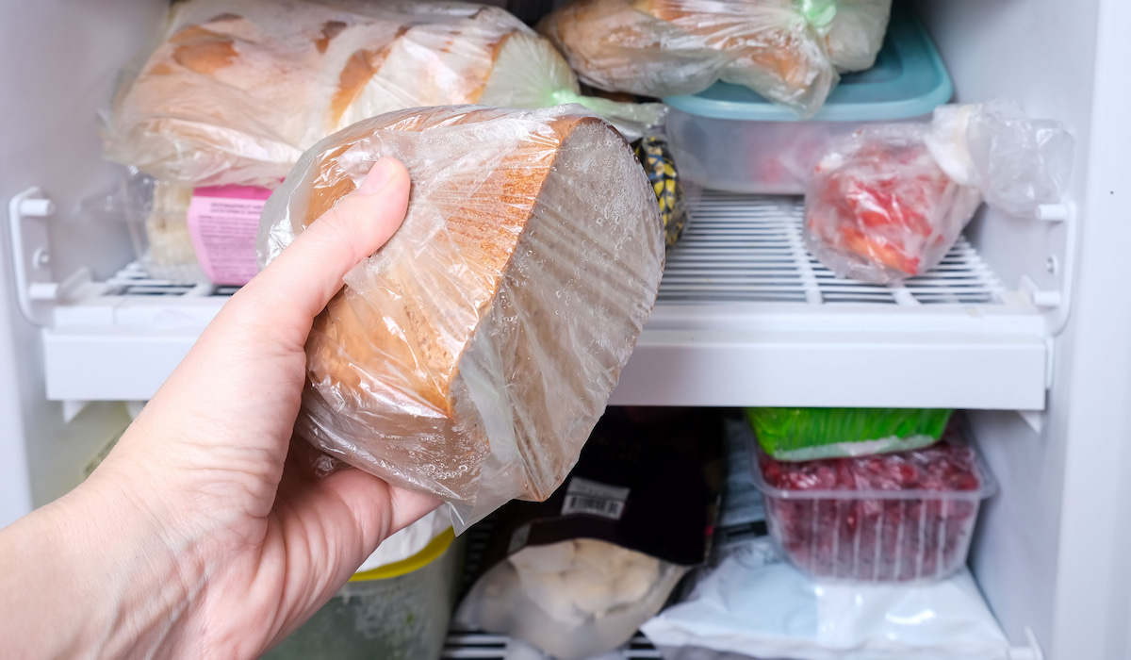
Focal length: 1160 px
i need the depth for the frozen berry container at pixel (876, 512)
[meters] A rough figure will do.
0.66 m
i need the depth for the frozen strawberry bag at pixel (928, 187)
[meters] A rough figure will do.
0.61 m
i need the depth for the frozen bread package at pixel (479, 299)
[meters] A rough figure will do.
0.40 m
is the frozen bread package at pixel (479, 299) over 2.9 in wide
yes
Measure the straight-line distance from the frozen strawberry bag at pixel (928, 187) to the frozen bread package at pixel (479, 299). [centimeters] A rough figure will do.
32 cm
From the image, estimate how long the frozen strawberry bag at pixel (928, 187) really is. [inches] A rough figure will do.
6 in
